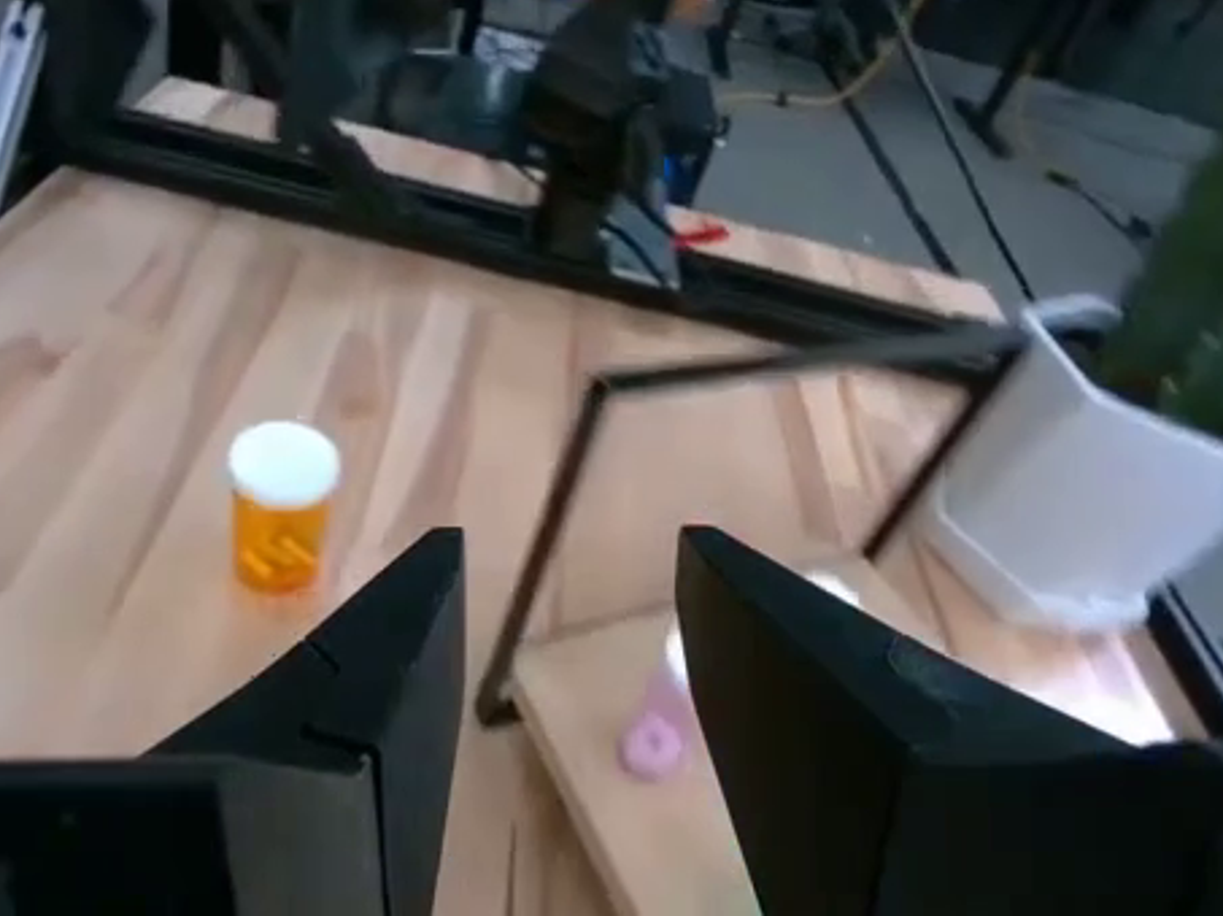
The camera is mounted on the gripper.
gripper aperture needed for the white cap at (282,460)?
Options: 3.1 inches | 0.5 inches | 1.7 inches | 0.9 inches
1.7 inches
